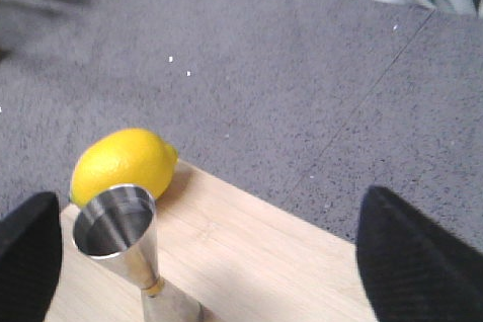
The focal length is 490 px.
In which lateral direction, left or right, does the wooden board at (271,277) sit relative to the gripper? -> right
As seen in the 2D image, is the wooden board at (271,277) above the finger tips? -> no
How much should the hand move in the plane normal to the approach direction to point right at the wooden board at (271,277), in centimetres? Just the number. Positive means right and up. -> (4.0, -17.2)
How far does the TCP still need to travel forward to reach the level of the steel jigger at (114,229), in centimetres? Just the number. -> 14.2
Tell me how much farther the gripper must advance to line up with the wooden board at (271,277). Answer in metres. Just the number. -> 0.178
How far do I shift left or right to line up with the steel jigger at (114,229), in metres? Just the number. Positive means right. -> -0.057
